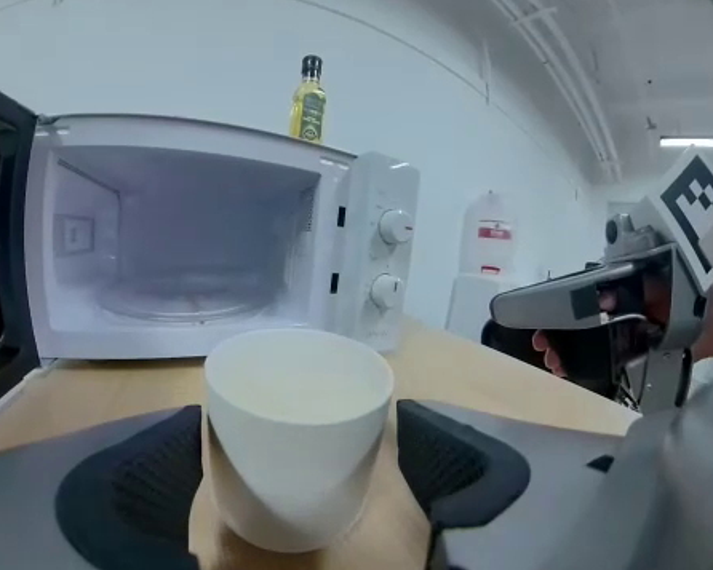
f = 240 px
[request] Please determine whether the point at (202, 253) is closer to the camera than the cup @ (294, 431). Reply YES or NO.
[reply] NO
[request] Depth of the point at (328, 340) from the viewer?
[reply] Estimated at 0.103 meters.
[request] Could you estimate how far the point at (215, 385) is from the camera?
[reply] That's 0.059 meters.
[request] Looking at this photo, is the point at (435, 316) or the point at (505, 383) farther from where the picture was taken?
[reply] Probably the point at (435, 316).
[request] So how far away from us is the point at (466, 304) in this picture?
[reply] It's 1.445 meters away.
